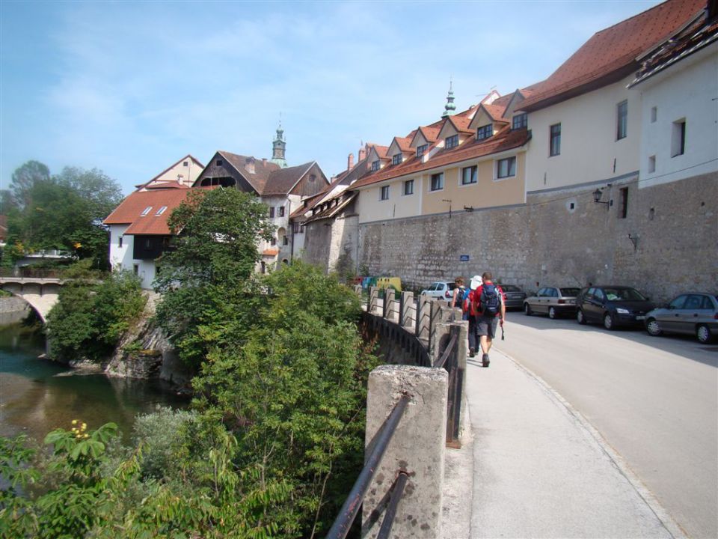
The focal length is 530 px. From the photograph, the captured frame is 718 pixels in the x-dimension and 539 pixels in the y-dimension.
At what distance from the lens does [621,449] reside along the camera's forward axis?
605 centimetres

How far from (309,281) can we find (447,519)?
59.6 feet

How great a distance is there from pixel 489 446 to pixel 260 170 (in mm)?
55584

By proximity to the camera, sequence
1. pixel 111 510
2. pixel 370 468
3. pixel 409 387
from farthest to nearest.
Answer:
pixel 111 510 → pixel 409 387 → pixel 370 468

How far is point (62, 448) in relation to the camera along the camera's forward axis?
5.01 metres

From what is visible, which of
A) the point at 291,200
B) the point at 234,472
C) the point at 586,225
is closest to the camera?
the point at 234,472

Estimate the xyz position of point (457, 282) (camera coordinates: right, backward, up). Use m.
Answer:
(2.79, -15.11, -0.37)

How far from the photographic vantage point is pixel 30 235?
58.5 meters

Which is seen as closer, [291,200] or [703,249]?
[703,249]

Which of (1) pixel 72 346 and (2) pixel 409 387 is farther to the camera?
(1) pixel 72 346

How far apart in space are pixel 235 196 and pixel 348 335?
2216 cm

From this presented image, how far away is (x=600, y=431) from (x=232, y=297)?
2291 centimetres

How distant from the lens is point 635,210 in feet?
66.3

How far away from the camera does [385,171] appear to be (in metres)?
39.5

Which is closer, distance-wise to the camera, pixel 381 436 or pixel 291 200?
pixel 381 436

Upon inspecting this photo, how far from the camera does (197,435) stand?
32.7 feet

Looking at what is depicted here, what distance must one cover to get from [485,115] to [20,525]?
30.3m

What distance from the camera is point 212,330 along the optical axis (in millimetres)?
25172

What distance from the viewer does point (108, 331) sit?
3247 centimetres

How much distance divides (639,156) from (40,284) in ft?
137

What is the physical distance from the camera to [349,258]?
4266cm

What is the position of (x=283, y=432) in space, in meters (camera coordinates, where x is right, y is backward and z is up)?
(-1.14, -7.96, -2.43)

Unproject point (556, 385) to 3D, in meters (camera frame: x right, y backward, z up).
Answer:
(3.47, -9.34, -2.03)
